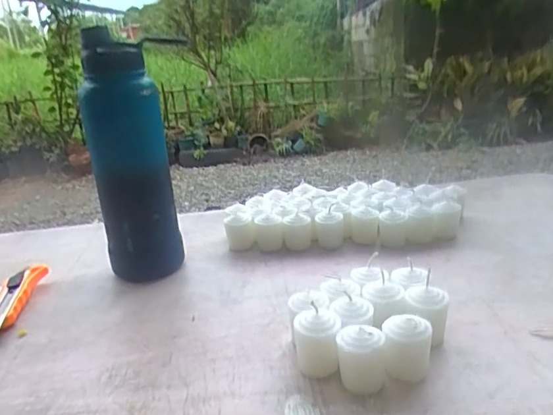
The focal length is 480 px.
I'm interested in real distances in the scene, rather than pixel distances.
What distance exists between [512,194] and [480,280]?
349mm

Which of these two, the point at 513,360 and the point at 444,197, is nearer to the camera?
the point at 513,360

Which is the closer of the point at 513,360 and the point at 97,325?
the point at 513,360

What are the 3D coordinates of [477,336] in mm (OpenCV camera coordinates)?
(183, 118, 436)

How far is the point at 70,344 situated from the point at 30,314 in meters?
0.103

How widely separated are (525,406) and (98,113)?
0.498 meters

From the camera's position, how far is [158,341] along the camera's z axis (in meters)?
0.463

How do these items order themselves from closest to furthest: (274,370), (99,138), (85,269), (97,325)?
(274,370)
(97,325)
(99,138)
(85,269)

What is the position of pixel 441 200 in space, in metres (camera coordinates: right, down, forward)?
(0.234, -0.010, 0.681)

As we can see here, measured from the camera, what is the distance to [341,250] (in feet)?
2.110

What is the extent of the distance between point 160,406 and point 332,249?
0.343m

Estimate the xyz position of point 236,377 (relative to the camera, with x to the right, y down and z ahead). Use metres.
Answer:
(-0.034, 0.142, 0.400)

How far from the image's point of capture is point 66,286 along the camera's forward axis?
58.8 cm

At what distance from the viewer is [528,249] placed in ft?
1.989

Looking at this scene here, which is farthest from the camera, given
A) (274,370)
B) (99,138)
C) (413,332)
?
(99,138)

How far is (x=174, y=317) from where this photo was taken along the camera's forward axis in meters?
0.506

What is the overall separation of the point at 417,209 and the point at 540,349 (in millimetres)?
288

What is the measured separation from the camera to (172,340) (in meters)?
0.462

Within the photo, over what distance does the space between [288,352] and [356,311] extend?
0.076 m

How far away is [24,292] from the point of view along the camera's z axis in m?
0.564

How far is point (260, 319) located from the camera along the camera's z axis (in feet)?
1.586

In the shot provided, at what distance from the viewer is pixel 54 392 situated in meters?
0.403

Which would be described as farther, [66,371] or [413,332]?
[66,371]
